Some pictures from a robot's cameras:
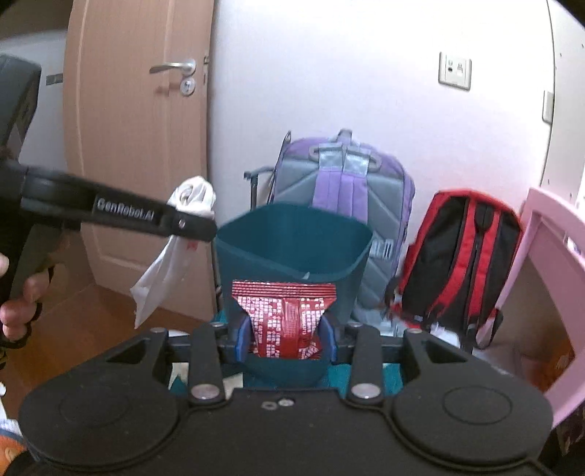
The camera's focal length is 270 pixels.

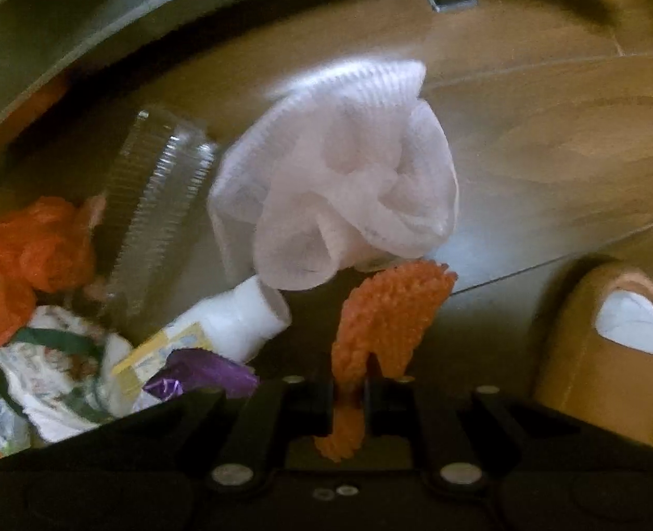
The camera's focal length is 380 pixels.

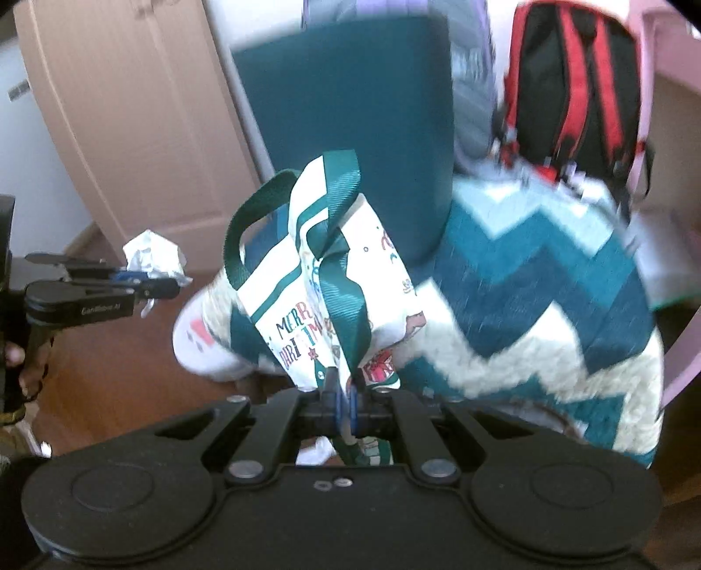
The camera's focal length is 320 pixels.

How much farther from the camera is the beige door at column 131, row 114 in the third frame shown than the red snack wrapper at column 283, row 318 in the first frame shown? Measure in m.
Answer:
0.577
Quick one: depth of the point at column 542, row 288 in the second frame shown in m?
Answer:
0.244
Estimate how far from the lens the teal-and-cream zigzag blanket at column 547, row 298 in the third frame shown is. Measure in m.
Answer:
0.323
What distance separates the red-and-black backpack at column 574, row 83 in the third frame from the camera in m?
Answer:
0.363
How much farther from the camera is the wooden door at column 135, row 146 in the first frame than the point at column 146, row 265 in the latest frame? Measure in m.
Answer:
0.569
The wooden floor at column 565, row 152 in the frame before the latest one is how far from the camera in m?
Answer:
0.234
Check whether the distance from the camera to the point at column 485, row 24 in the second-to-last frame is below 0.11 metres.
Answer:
no
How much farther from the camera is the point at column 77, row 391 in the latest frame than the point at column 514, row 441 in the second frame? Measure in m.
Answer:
0.803
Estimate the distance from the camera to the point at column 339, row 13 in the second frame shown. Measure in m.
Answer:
0.251
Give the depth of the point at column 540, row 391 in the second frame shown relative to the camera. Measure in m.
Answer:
0.239
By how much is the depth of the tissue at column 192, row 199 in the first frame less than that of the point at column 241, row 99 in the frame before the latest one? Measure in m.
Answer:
0.070
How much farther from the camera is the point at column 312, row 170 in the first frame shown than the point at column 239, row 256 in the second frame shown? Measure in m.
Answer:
0.295
